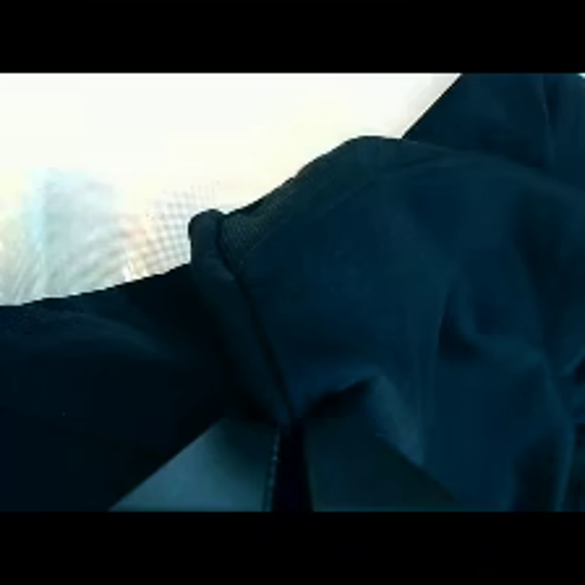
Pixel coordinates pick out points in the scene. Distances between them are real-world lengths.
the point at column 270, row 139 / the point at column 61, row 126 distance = 11 cm
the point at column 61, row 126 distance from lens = 30 cm
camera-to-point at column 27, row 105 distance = 30 cm
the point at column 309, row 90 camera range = 35 cm
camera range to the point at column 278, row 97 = 34 cm
